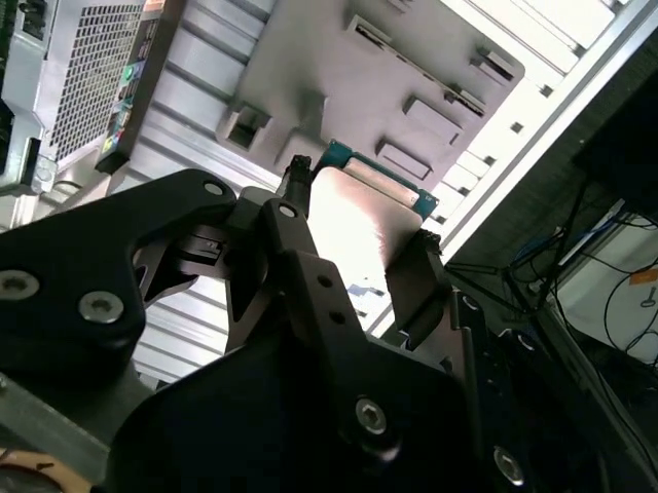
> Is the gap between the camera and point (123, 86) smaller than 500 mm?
Yes
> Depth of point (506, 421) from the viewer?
The depth is 7.5 cm.
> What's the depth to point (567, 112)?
About 38.9 cm.
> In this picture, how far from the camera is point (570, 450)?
Point (570, 450) sits about 8.6 cm away.
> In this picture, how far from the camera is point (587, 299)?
Roughly 139.9 cm.
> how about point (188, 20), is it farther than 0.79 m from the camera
No
